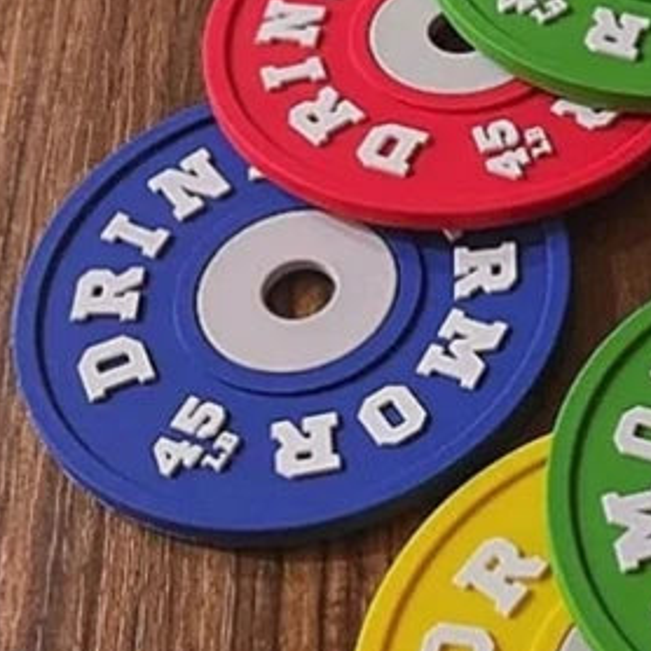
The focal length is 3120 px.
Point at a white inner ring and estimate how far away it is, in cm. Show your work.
Pixel: (277, 258)
Endpoints: (197, 317), (396, 263)
Span in the image = sqrt((396 - 197)**2 + (317 - 263)**2) = 206 px
Actual span ~ 3.6 cm
Depth = focal length * actual span / span in the image = 3120 * 3.6 / 206 = 54.5 cm
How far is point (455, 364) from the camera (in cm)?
54.0
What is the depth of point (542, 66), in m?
0.570
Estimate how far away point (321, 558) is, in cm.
52.5
